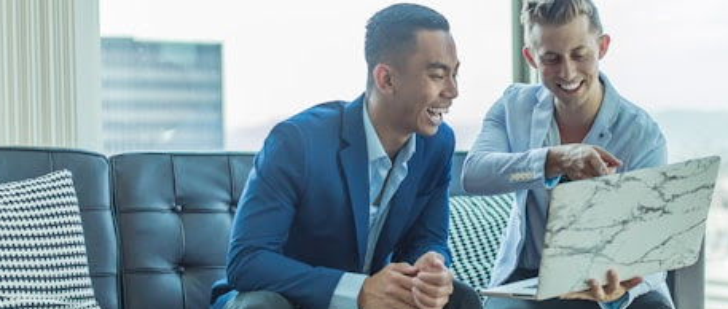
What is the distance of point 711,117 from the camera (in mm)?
3306

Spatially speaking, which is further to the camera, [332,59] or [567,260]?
[332,59]

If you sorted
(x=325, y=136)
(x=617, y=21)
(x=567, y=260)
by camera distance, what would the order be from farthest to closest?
(x=617, y=21) → (x=325, y=136) → (x=567, y=260)

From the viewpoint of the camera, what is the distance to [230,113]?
12.0 ft

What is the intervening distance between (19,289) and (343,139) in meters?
0.74

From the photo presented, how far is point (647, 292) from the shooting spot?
2346 millimetres

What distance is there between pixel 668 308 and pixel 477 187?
1.58ft

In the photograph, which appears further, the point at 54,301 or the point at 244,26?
the point at 244,26

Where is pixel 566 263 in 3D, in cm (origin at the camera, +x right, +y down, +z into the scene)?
(33, 18, 184)

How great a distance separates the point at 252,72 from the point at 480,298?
153 centimetres

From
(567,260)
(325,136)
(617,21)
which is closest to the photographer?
(567,260)

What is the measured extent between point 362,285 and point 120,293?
82cm

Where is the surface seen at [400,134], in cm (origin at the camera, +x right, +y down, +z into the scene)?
(8, -4, 238)

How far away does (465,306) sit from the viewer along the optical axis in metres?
2.23

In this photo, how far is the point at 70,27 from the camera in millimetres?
3225

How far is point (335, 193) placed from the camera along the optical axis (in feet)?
7.59

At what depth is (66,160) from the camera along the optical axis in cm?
271

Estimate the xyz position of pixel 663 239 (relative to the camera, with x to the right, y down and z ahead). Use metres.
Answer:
(0.53, 0.15, 2.00)

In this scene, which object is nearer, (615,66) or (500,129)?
(500,129)

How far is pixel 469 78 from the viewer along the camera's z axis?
3.99 m

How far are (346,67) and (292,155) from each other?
154 centimetres

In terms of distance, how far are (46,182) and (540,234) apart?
1.11 meters

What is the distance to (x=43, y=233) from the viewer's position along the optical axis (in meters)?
2.50
